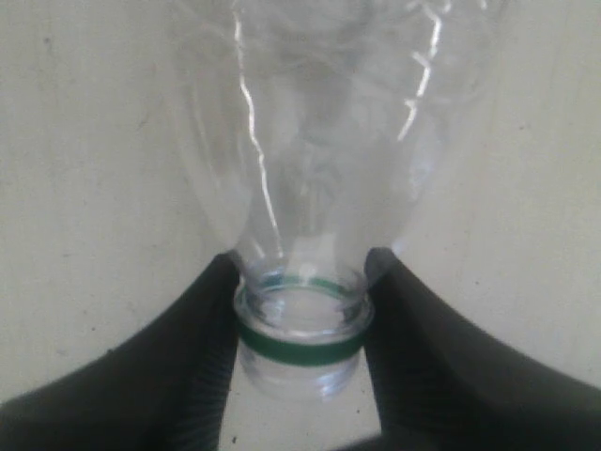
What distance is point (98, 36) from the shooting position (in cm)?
11.5

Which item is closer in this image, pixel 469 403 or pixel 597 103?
pixel 469 403

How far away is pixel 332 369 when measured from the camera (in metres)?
0.110

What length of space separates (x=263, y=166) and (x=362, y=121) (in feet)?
0.097

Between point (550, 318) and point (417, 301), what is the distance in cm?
7.9

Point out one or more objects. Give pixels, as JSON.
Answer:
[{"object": "plastic water bottle", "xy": [320, 141]}]

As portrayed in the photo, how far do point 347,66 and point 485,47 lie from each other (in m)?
0.036

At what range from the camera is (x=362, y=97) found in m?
0.121

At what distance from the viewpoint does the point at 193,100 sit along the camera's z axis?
0.121 m

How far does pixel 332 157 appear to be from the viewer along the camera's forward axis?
0.127 meters

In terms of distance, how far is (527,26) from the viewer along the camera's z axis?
11.8 cm

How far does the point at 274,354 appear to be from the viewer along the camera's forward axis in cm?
10.6

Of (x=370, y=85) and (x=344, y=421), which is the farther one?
(x=344, y=421)

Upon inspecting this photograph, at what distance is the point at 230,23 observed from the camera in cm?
11.4

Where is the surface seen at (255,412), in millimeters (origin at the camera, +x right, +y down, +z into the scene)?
(-14, 69, 156)

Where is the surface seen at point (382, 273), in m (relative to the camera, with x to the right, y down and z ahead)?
(0.020, 0.017, 0.111)
